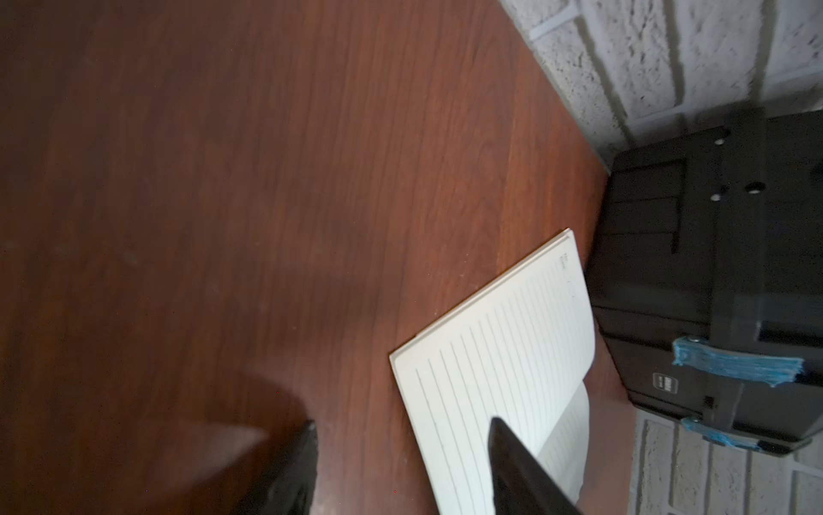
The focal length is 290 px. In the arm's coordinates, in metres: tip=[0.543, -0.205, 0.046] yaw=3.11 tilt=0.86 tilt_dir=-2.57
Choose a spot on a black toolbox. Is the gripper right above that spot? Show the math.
Black toolbox: pixel (712, 289)
Where the gripper would land: (359, 400)
Gap right in the image: about 0.248 m
Gap up in the image: about 0.031 m
Image right, in the arm's axes = (cos(yaw), sin(yaw)) = (cos(3.11), sin(3.11)) = (-1.000, 0.032)
Image up, in the arm's axes = (-sin(yaw), cos(yaw)) = (-0.032, -1.000)
Move = gap right * image right + gap up * image up = 0.248 * (-1.000, 0.032) + 0.031 * (-0.032, -1.000) = (-0.249, -0.023) m
Goal = tip + move = (0.543, -0.205) + (-0.249, -0.023) = (0.294, -0.228) m
Length of the move = sqrt((-0.249)^2 + (-0.023)^2) = 0.250 m
Lined up (within 0.02 m)? 0.250 >= 0.02, so no
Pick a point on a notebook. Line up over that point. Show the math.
Notebook: pixel (503, 356)
Where the gripper would land: (359, 400)
Gap right in the image: about 0.103 m
Gap up in the image: about -0.005 m (as if seen from straight overhead; perspective puts the point's pixel above the landing spot)
Image right, in the arm's axes = (cos(yaw), sin(yaw)) = (cos(3.11), sin(3.11)) = (-1.000, 0.032)
Image up, in the arm's axes = (-sin(yaw), cos(yaw)) = (-0.032, -1.000)
Move = gap right * image right + gap up * image up = 0.103 * (-1.000, 0.032) + (-0.005) * (-0.032, -1.000) = (-0.103, 0.008) m
Goal = tip + move = (0.543, -0.205) + (-0.103, 0.008) = (0.440, -0.197) m
Length of the move = sqrt((-0.103)^2 + 0.008^2) = 0.103 m
Lined up before the move (within 0.02 m)? 0.103 >= 0.02, so no
